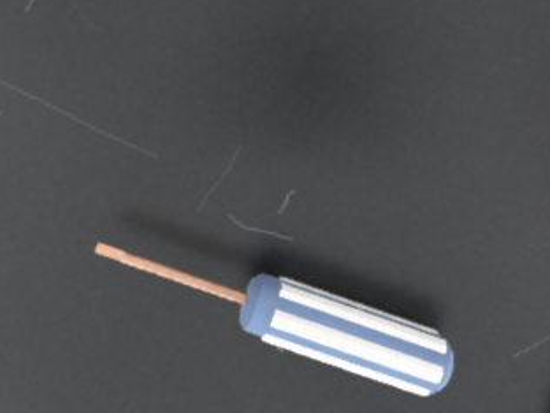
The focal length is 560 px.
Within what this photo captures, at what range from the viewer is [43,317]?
0.236m

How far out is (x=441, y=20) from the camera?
0.163m

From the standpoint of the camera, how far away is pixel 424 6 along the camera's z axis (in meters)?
0.162

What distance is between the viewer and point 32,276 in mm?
225

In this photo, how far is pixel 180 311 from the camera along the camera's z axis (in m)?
0.228

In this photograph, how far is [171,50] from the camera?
17.4cm

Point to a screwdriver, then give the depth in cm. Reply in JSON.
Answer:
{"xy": [325, 327], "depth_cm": 19.9}

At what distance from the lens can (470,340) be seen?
222 millimetres
